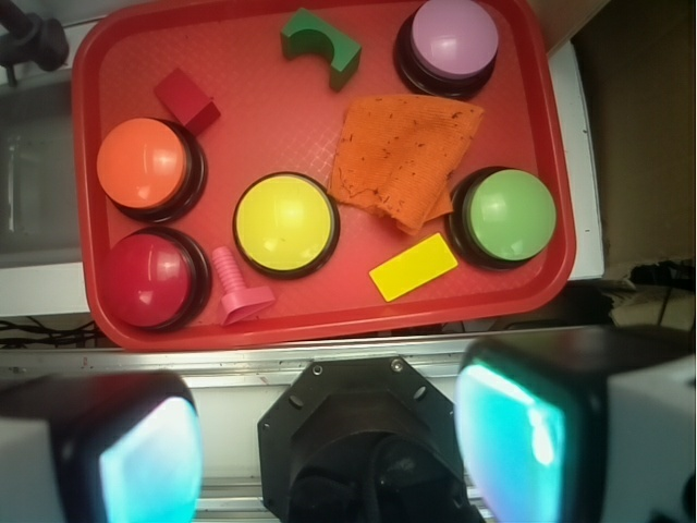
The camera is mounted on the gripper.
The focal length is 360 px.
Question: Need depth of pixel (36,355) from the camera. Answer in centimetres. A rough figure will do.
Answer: 31 centimetres

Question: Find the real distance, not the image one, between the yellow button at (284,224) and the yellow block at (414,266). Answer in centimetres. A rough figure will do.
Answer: 11 centimetres

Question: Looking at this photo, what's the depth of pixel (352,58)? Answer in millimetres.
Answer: 280 millimetres

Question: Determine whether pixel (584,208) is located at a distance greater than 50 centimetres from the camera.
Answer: No

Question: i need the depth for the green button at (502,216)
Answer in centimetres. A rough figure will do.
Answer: 27 centimetres

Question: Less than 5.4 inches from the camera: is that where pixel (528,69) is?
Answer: No

